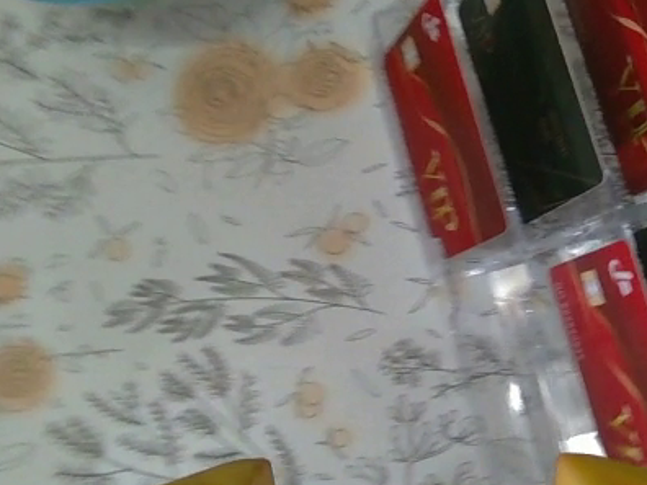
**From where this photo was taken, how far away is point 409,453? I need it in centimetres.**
I'd estimate 24.0 centimetres.

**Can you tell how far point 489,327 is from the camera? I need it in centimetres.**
The depth is 24.0 centimetres.

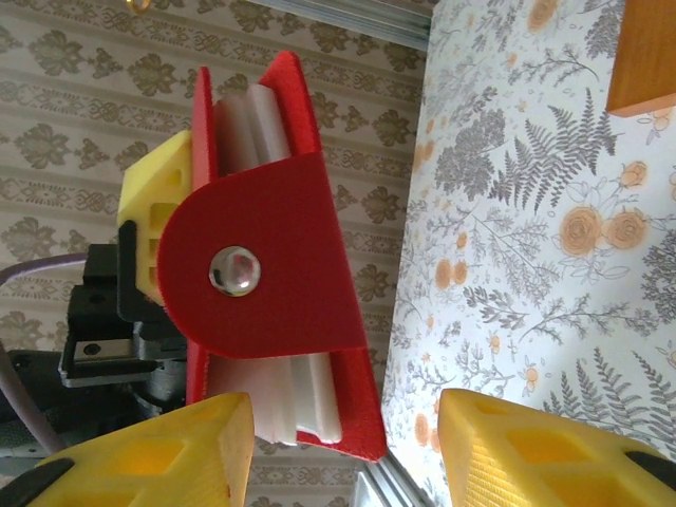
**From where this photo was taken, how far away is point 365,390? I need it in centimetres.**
I'd estimate 10.1 centimetres.

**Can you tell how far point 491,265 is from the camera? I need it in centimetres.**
The depth is 43.5 centimetres.

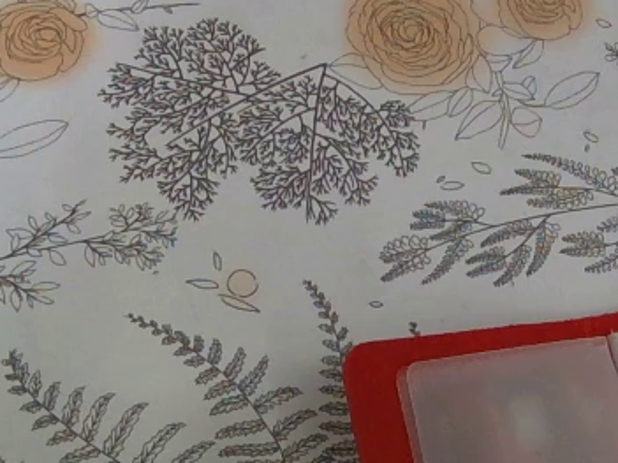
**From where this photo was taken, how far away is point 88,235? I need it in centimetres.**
I'd estimate 17.3 centimetres.

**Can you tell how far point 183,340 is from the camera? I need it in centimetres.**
The depth is 16.5 centimetres.

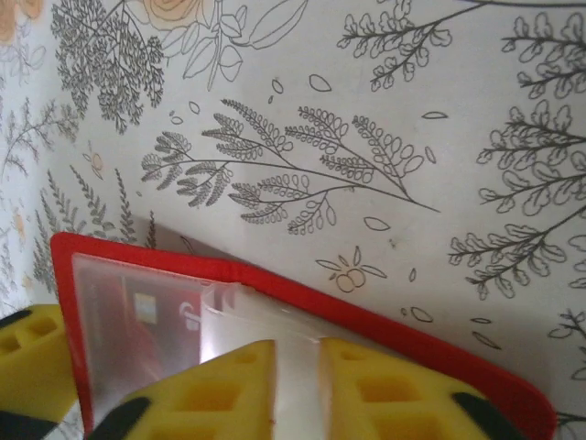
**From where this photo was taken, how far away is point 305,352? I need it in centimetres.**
I'd estimate 9.8 centimetres.

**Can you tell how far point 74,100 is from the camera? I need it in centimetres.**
The depth is 16.2 centimetres.

